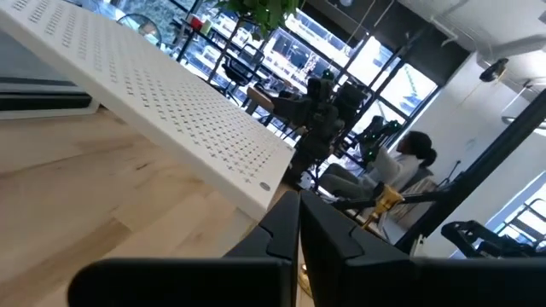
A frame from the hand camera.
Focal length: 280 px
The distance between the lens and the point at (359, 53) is 4.19 meters.
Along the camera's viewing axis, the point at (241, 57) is 4.50 meters out.
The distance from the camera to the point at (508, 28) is 3.22 meters.
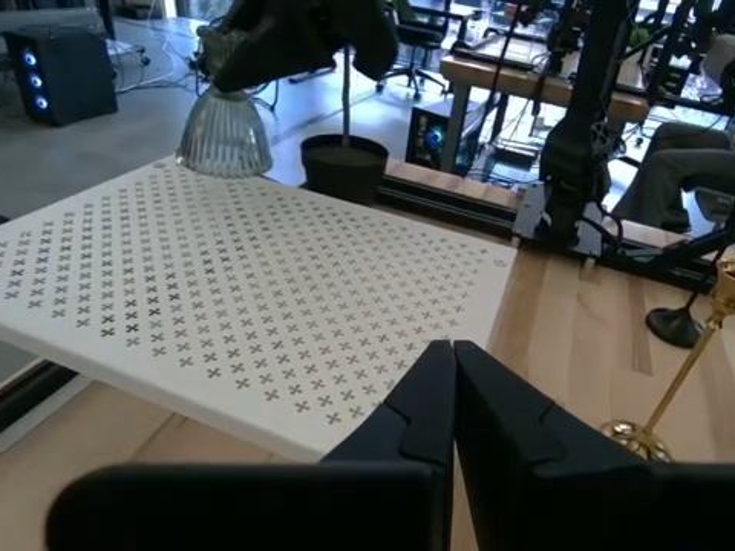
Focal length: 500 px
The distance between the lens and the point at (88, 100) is 3.41 meters.
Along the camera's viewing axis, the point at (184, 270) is 0.32 meters out.
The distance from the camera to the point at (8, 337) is 0.27 meters.
